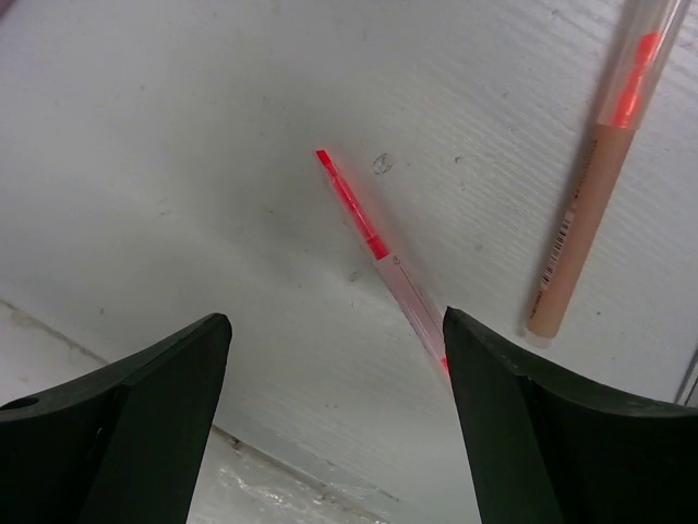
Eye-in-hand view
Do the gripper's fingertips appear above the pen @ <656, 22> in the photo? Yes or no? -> no
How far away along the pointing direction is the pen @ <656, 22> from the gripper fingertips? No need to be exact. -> roughly 5 centimetres
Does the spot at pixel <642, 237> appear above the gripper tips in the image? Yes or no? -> yes
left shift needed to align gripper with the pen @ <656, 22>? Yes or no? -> no
